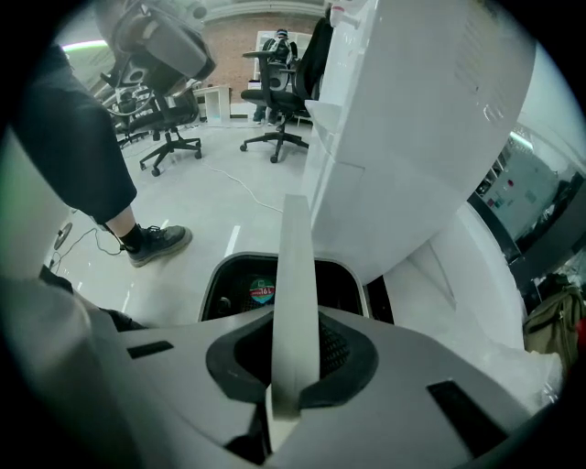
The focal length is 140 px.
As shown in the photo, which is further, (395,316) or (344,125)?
(395,316)

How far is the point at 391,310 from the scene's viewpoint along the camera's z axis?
33.1 centimetres

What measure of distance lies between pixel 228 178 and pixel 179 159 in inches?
26.15

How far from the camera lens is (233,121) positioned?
1953 mm

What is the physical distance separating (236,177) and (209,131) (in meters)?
1.53

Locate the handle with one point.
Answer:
[296, 267]

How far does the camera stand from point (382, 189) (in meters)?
0.17

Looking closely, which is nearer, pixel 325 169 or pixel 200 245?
pixel 325 169

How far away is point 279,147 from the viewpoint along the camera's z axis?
101.0cm

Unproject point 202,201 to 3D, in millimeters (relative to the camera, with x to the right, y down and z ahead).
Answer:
(-497, -184, 648)

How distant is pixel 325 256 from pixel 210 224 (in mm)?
534

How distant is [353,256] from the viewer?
0.31 m

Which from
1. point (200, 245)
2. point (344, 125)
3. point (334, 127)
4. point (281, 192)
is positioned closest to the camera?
point (344, 125)

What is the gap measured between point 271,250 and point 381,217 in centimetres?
41.7

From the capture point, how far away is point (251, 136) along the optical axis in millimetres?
1372

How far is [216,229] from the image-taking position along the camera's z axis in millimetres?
560

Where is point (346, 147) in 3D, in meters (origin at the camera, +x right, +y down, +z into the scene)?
(0.057, -0.099, 0.132)

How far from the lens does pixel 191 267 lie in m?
0.44
